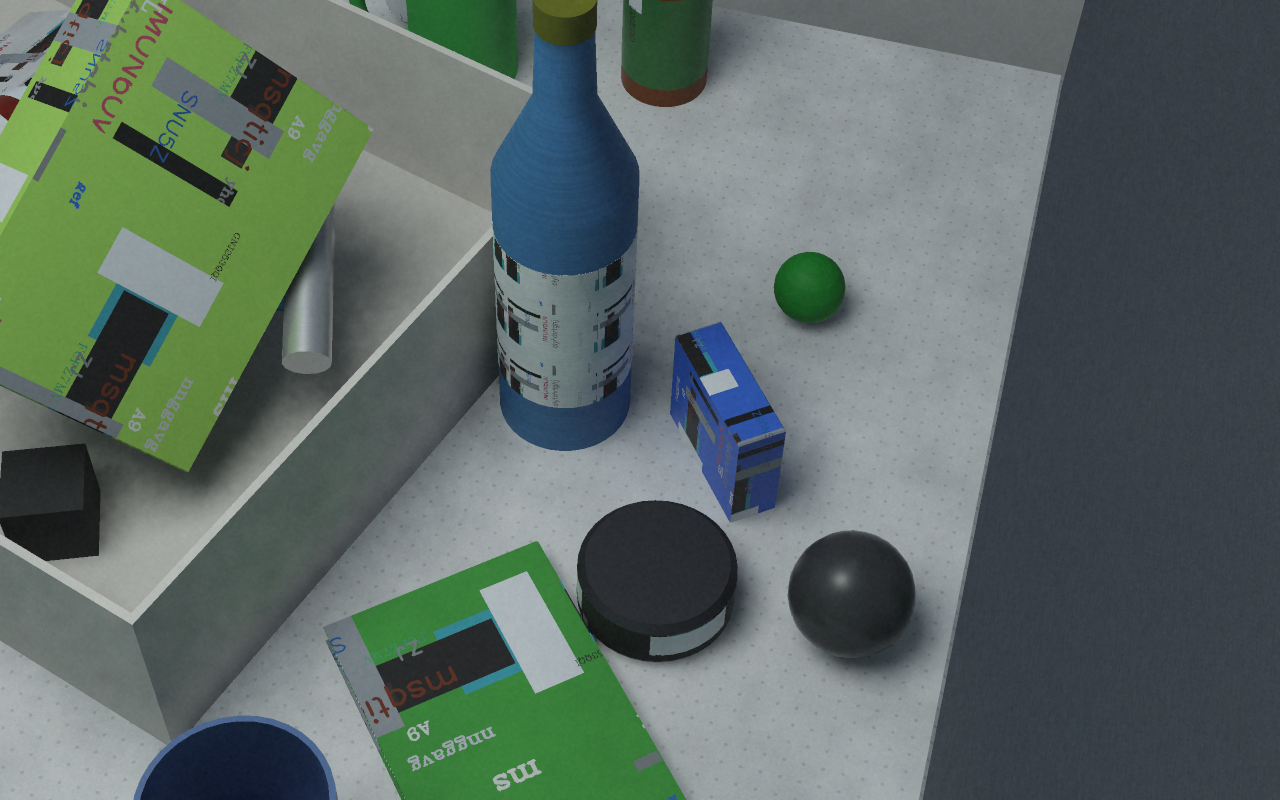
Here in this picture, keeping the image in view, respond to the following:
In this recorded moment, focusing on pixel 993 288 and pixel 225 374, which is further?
pixel 993 288

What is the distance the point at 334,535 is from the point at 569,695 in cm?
15.7

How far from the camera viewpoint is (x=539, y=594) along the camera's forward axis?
1.03m

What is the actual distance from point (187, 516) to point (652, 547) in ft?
0.85

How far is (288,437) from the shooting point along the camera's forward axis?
1108 mm

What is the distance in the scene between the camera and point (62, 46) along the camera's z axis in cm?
98.6

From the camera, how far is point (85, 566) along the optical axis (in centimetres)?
105.0

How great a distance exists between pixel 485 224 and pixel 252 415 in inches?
7.82

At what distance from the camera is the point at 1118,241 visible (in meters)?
2.19

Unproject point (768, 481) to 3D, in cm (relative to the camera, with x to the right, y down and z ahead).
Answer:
(7.0, 4.5, 106.6)

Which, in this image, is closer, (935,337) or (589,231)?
(589,231)

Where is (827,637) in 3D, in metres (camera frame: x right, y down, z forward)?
(0.096, 0.122, 0.995)

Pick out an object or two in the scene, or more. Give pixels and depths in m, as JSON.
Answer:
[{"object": "ball", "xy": [851, 594], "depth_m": 0.985}, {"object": "bottle", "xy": [564, 245], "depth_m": 0.975}]

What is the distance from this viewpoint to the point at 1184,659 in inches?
73.14

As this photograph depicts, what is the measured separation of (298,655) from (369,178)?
0.35 m

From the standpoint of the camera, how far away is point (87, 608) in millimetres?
912

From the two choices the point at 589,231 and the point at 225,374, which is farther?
the point at 225,374

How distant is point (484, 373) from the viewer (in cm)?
112.4
